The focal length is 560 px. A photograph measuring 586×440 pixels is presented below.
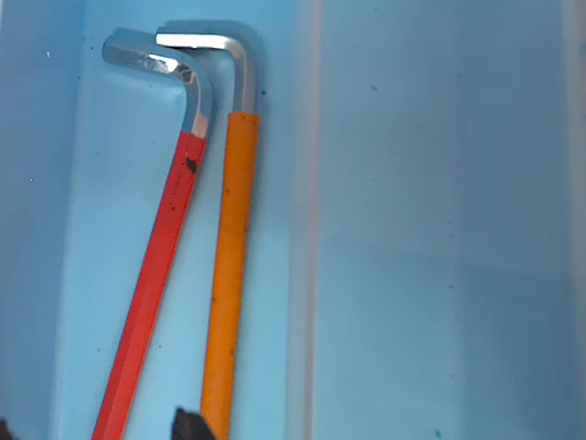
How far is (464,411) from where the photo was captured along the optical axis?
0.712 ft

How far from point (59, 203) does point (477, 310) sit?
145mm

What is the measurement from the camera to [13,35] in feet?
0.526

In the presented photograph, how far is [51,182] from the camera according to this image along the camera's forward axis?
0.199 metres

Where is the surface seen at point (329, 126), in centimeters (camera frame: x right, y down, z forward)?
(1.2, -3.3, 22.1)

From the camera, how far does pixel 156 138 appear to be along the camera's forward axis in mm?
220

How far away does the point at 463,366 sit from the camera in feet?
0.713

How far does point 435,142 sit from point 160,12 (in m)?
0.110

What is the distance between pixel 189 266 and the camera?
21.9cm

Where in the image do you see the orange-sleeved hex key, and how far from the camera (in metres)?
(229, 269), 0.211 metres

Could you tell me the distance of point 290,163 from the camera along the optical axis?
0.723ft

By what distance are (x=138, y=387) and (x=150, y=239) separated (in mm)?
52

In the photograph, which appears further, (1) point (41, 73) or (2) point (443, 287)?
(2) point (443, 287)

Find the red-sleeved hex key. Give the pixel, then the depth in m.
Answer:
(149, 288), 0.210 m

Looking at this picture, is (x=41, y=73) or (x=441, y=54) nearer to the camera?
(x=41, y=73)

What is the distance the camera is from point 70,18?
0.204 m

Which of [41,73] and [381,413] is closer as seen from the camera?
[41,73]

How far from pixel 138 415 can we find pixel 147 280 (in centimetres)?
4.8

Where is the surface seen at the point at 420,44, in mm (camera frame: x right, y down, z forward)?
(42, -59, 222)
